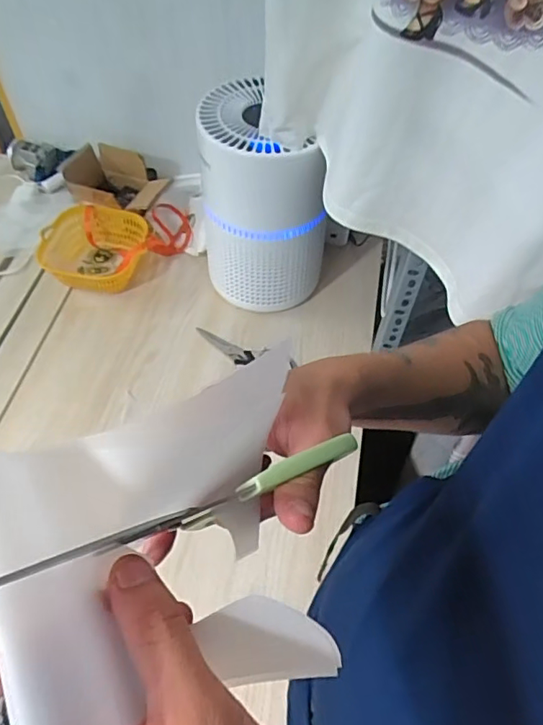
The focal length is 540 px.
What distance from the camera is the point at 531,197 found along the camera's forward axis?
0.458 metres

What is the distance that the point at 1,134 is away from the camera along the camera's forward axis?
1229 millimetres

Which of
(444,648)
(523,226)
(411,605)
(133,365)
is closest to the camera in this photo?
(444,648)

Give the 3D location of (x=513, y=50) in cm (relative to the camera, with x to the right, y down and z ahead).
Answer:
(19.1, -24.6, 42.8)

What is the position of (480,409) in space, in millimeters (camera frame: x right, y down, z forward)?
(166, 37, 430)

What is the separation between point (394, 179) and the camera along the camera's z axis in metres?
0.565

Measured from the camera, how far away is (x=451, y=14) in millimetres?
435

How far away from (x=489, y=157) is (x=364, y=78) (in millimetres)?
145

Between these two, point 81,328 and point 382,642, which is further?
point 81,328

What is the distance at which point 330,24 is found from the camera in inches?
21.82

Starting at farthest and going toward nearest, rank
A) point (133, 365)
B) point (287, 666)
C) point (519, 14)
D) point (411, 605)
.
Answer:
point (133, 365) → point (519, 14) → point (411, 605) → point (287, 666)

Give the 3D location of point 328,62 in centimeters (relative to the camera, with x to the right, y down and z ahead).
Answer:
(6.1, -32.5, 58.8)

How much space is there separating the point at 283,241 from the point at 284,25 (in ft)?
1.001

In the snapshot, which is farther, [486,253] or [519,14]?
[486,253]

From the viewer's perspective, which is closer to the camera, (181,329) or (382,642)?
(382,642)

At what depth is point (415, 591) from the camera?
333 mm

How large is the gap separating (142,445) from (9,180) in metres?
1.091

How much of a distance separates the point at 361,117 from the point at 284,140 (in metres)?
0.148

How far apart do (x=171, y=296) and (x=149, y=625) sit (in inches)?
31.41

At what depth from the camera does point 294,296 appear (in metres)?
0.896

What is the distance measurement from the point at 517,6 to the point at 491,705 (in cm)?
46.1

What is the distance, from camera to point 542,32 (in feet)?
1.329

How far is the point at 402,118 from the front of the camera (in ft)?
1.680
